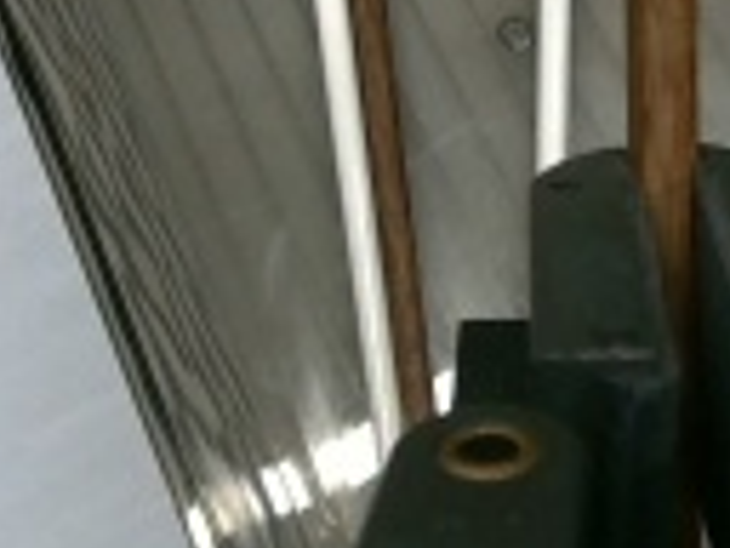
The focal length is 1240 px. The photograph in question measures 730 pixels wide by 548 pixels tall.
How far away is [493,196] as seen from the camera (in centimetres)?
23.4

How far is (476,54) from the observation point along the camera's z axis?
0.796 feet

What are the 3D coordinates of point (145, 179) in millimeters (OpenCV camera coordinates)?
(-41, -19, 245)

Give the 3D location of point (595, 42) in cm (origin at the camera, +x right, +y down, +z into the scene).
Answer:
(4.6, -4.6, 24.0)

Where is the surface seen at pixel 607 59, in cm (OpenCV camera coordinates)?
(4.8, -4.2, 23.9)

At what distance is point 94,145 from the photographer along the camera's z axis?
7.66 inches

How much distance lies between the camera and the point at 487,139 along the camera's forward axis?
0.237 m

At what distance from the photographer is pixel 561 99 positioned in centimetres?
23.4

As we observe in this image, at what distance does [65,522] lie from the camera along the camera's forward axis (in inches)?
9.17

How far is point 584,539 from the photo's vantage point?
0.217ft

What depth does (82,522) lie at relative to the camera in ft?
0.762

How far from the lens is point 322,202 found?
9.41 inches
